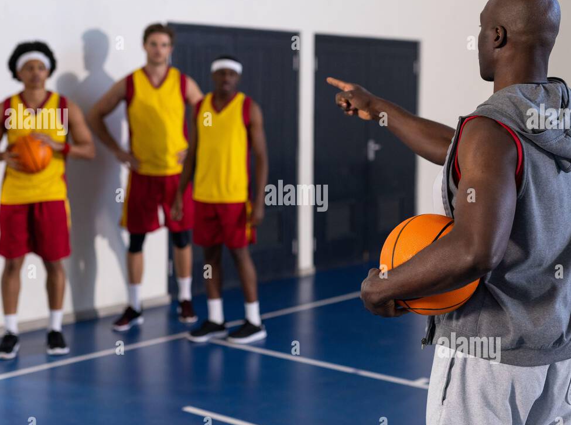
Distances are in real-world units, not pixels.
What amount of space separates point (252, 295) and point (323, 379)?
0.94 meters

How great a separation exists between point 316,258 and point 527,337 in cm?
616

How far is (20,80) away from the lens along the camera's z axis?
17.3 feet

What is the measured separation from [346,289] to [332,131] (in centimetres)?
157

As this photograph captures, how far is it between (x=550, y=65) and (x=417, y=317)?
4.34 metres

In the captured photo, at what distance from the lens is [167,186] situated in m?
5.93

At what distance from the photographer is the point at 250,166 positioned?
24.1ft

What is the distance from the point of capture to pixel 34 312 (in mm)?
5798

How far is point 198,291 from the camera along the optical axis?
22.6 feet

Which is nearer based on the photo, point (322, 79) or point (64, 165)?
point (64, 165)

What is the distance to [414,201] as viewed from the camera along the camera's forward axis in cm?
898

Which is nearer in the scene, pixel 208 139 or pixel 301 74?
pixel 208 139

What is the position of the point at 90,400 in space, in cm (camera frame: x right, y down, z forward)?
(-95, 92, 432)

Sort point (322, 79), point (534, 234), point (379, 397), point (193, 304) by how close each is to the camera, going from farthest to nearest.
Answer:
point (322, 79)
point (193, 304)
point (379, 397)
point (534, 234)

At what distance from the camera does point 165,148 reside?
592 centimetres

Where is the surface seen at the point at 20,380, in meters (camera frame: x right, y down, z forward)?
(-1.39, 0.88, 4.66)

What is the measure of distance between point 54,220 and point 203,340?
1.16 metres

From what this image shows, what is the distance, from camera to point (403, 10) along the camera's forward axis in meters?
8.48

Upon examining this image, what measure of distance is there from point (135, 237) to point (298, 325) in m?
1.26

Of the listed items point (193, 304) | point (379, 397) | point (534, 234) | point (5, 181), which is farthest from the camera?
point (193, 304)

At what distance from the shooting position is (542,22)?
167cm

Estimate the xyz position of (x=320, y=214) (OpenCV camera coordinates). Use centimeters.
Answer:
(31, 2, 787)
